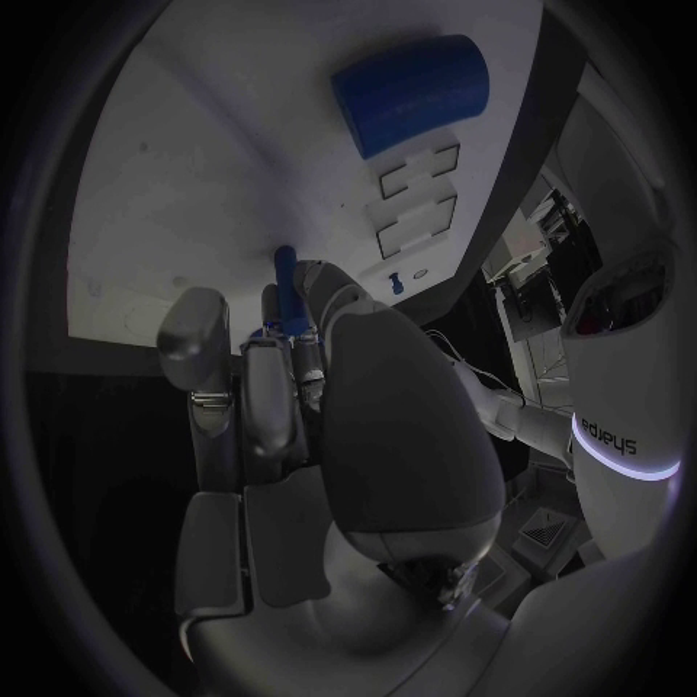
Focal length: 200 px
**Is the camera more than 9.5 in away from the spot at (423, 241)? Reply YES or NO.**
NO.

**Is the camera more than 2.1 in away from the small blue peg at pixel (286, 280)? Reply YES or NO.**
YES.

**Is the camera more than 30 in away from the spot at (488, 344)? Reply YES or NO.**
YES.

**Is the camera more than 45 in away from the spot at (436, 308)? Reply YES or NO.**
NO.

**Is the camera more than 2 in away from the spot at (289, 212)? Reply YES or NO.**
YES.

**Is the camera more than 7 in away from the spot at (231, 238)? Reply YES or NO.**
NO.

